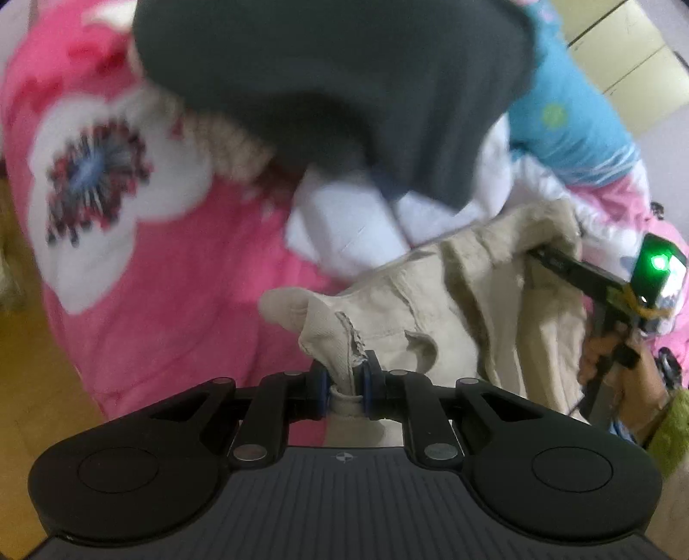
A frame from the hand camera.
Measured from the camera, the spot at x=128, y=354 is 0.19 m away.
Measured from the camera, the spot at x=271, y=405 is 0.08 m away.
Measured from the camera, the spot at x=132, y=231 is 0.20 m away.
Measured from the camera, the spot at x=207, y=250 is 0.24 m away.
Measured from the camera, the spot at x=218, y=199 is 0.25 m away.
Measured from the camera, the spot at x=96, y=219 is 0.19 m away.
